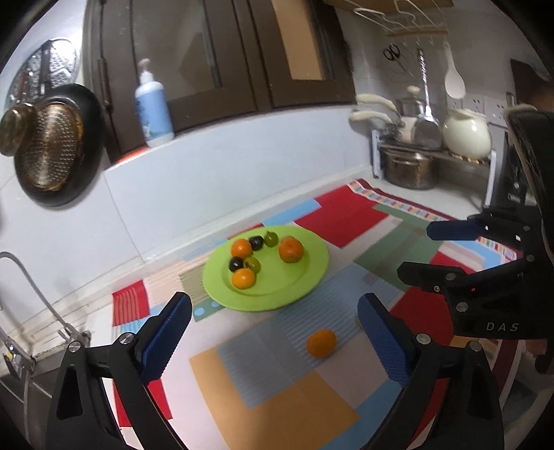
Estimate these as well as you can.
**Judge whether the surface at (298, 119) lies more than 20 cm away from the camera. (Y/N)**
Y

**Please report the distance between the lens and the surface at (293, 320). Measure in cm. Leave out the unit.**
26.6

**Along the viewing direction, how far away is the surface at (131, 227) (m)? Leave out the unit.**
0.348

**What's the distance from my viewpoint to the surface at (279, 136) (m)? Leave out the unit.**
0.445

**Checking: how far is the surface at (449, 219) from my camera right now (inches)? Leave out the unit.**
14.7

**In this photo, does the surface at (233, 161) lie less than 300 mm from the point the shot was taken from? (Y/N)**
N

